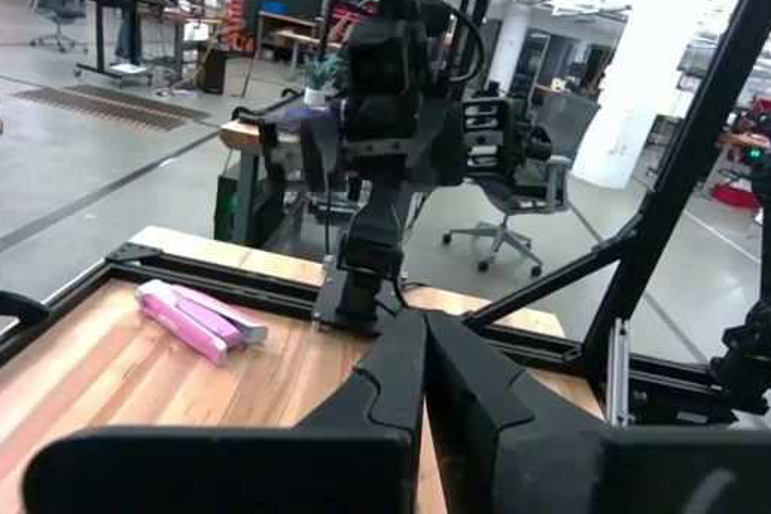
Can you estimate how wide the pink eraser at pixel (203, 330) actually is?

5 cm

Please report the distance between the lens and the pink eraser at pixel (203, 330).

61 cm

